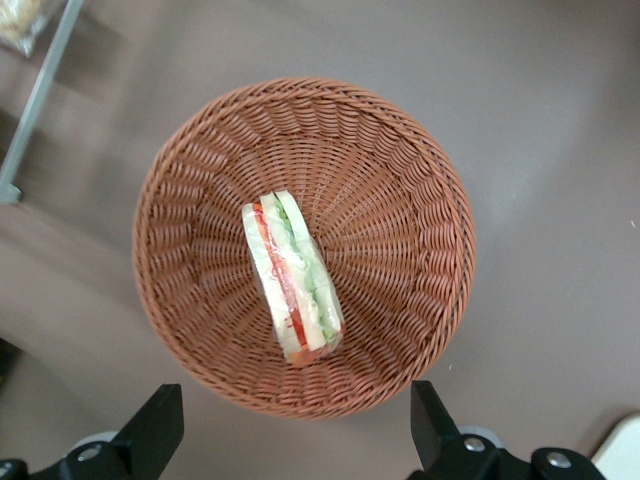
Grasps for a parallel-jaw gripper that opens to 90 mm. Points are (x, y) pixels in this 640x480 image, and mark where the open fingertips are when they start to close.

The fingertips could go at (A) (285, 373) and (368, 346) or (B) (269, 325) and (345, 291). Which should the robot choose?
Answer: B

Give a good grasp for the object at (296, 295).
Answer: [[246, 301], [351, 275]]

